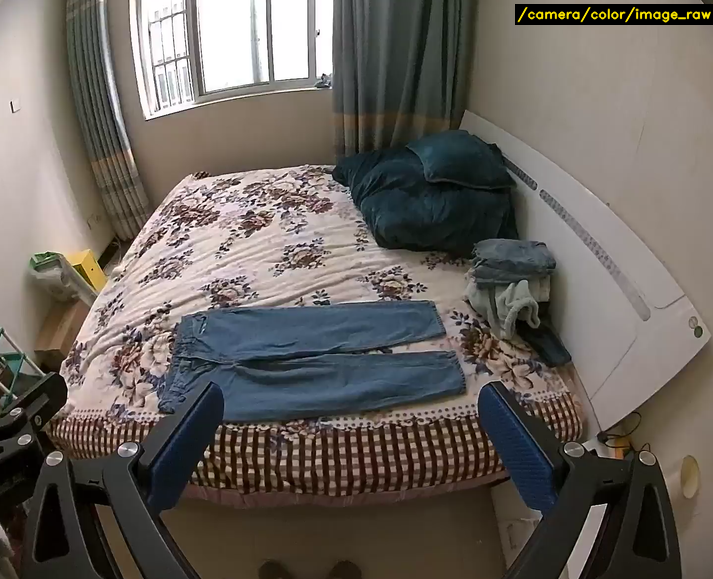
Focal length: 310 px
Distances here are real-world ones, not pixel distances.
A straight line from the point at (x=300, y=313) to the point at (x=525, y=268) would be 79.9 cm long.
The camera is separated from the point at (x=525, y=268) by 96.7 cm.
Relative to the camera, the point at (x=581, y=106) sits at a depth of 76.1 cm.
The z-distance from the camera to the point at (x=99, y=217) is 185.0 cm.
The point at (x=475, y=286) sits 101.8 cm from the camera.
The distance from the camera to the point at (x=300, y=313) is 99.9 cm.
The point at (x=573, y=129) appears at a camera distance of 84.1 cm.
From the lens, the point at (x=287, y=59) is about 164.1 cm away.
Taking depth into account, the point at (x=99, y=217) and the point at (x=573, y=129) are 315.6 cm apart.
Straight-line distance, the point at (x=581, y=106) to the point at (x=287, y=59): 182.2 cm.
